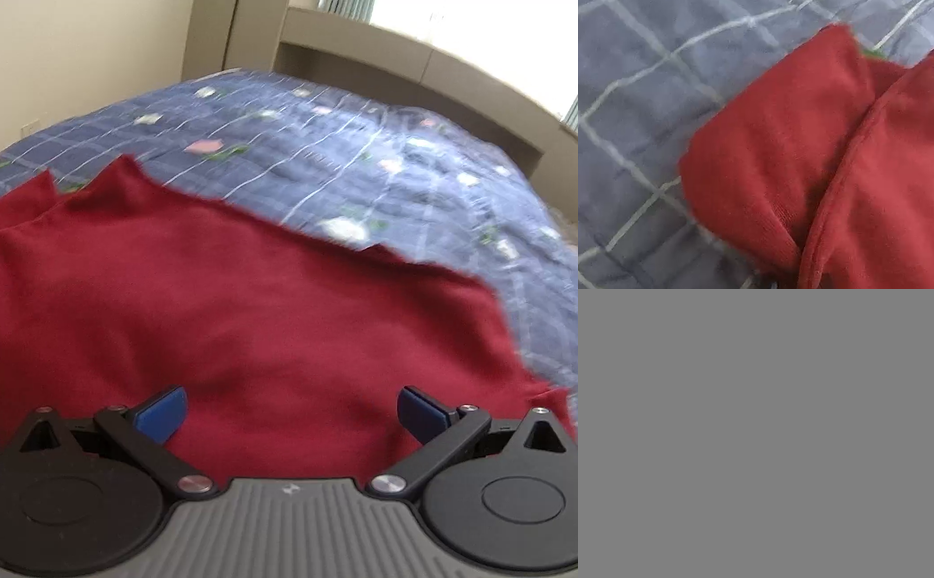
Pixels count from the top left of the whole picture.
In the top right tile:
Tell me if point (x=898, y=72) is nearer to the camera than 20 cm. no
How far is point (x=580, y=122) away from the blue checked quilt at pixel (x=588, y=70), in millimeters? about 34 mm
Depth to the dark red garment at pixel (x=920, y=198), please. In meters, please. about 0.203 m
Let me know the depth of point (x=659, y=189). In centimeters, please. about 19.1 cm
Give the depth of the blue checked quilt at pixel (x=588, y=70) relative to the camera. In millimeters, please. about 209 mm
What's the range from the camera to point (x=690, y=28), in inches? about 9.5 in
